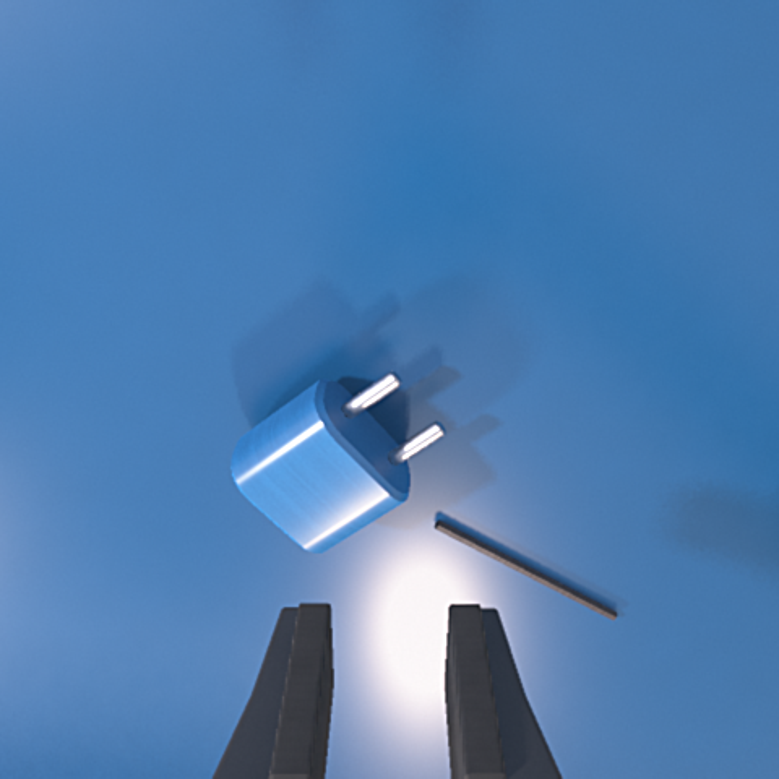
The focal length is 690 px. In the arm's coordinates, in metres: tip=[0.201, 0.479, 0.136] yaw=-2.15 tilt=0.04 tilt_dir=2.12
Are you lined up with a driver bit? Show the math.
Driver bit: at (525, 568)
Spot straight below the gripper: (397, 417)
Error right in the image: about 0.042 m
Error up in the image: about -0.054 m
Image right, in the arm's axes = (cos(yaw), sin(yaw)) = (cos(-2.15), sin(-2.15)) = (-0.547, -0.837)
Image up, in the arm's axes = (-sin(yaw), cos(yaw)) = (0.837, -0.547)
Move = error right * image right + error up * image up = 0.042 * (-0.547, -0.837) + (-0.054) * (0.837, -0.547) = (-0.068, -0.006) m
Target = tip + move = (0.201, 0.479) + (-0.068, -0.006) = (0.133, 0.473) m
Distance to move = sqrt((-0.068)^2 + (-0.006)^2) = 0.068 m
Lined up (within 0.02 m)? 0.068 >= 0.02, so no
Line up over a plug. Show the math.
Plug: at (327, 463)
Spot straight below the gripper: (397, 417)
Error right in the image: about -0.017 m
Error up in the image: about 0.002 m
Image right, in the arm's axes = (cos(yaw), sin(yaw)) = (cos(-2.15), sin(-2.15)) = (-0.547, -0.837)
Image up, in the arm's axes = (-sin(yaw), cos(yaw)) = (0.837, -0.547)
Move = error right * image right + error up * image up = -0.017 * (-0.547, -0.837) + 0.002 * (0.837, -0.547) = (0.011, 0.013) m
Target = tip + move = (0.201, 0.479) + (0.011, 0.013) = (0.212, 0.492) m
Distance to move = sqrt(0.011^2 + 0.013^2) = 0.017 m
Already lined up (within 0.02 m)? 0.017 < 0.02, so yes
